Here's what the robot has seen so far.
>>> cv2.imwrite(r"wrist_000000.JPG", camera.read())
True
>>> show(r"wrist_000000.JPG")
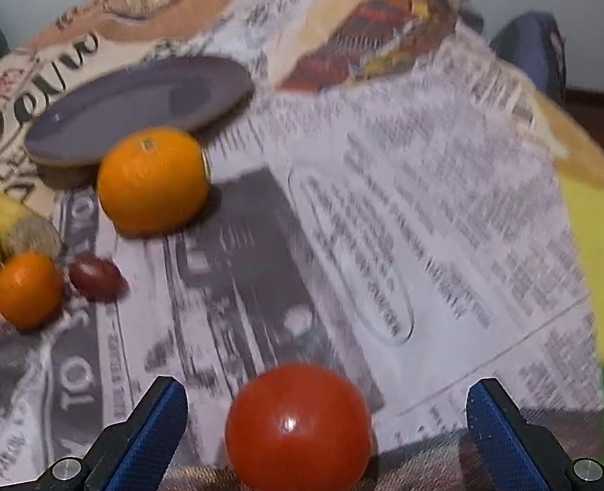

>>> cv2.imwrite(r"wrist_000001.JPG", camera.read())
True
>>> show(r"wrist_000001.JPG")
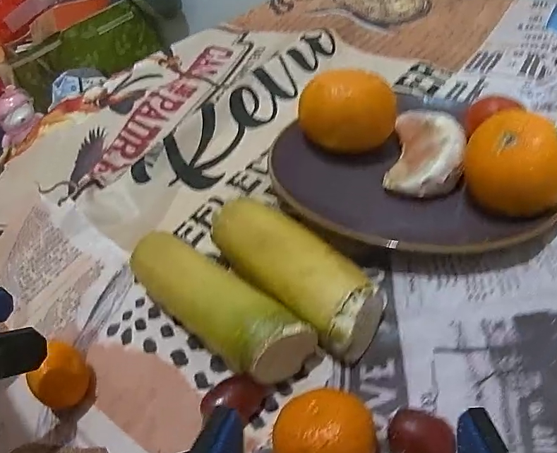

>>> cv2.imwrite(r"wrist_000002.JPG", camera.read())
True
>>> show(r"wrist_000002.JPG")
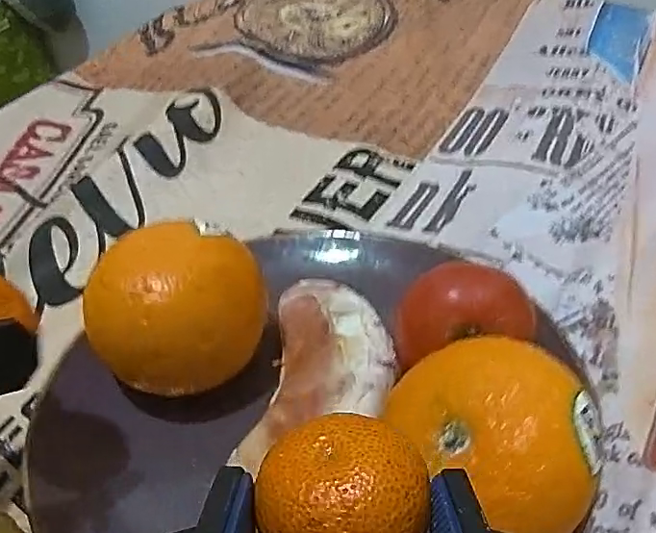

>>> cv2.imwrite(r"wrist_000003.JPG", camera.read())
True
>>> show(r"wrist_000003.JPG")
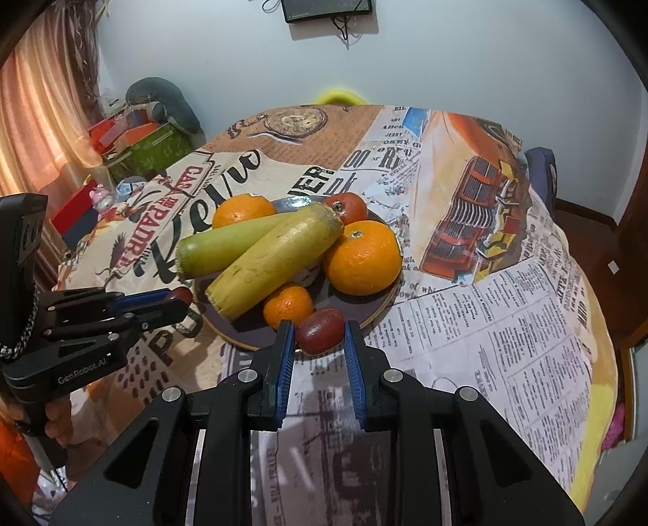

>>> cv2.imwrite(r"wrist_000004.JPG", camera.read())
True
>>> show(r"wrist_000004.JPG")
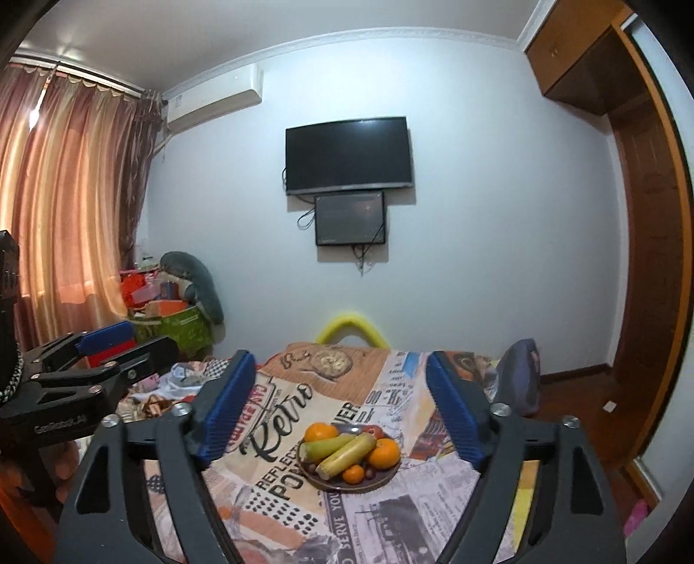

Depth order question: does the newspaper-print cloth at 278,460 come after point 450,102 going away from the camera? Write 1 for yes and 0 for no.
0
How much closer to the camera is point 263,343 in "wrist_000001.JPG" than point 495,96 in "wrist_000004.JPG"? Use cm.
101.7 cm
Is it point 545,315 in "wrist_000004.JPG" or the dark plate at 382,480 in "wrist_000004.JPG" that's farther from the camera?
point 545,315 in "wrist_000004.JPG"
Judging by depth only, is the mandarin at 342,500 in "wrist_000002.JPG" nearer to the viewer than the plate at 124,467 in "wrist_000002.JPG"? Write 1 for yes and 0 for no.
1
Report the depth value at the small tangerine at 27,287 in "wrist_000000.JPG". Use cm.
16.3 cm
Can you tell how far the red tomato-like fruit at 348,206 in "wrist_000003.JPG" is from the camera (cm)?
22.0 cm
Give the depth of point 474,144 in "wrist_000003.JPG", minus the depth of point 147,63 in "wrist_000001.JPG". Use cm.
-14.8 cm
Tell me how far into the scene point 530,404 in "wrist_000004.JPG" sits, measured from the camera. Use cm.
110.0 cm
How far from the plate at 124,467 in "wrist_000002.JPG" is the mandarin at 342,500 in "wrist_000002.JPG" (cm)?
11.7 cm
